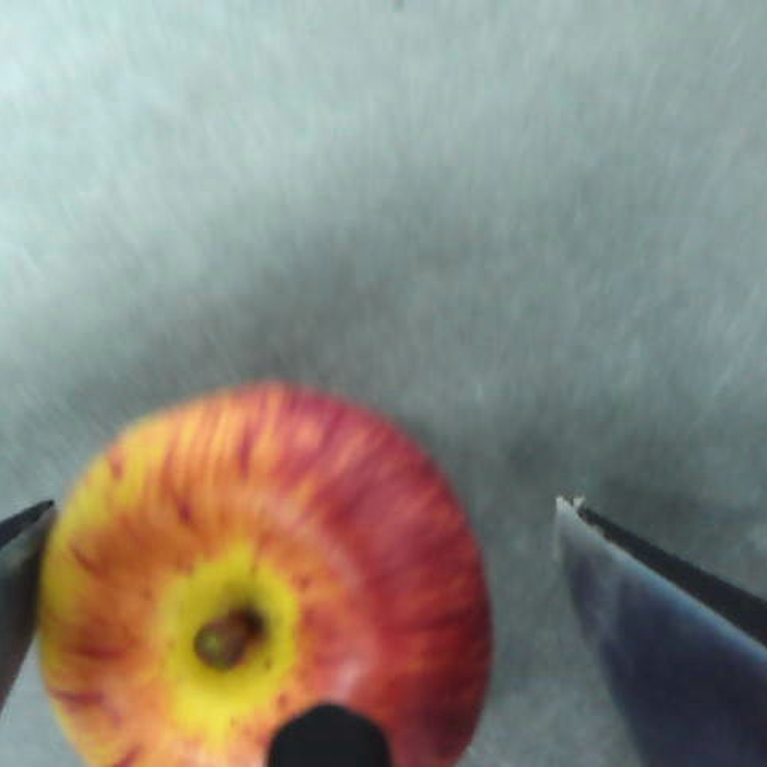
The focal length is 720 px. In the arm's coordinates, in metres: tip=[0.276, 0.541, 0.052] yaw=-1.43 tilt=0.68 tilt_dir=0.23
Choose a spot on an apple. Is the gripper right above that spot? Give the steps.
Apple: pixel (274, 592)
Where the gripper would land: (317, 520)
Gap right in the picture ≈ -0.003 m
Gap up in the picture ≈ -0.014 m
Picture right, in the arm's axes = (cos(yaw), sin(yaw)) = (cos(-1.43), sin(-1.43)) = (0.140, -0.990)
Picture up, in the arm's axes = (-sin(yaw), cos(yaw)) = (0.990, 0.140)
Move = gap right × picture right + gap up × picture up = -0.003 × (0.140, -0.990) + (-0.014) × (0.990, 0.140) = (-0.014, 0.001) m
Target = tip + move = (0.276, 0.541) + (-0.014, 0.001) = (0.262, 0.542) m
Length of the move = √((-0.014)² + 0.001²) = 0.014 m
Lined up (within 0.02 m)? 0.014 < 0.02, so yes
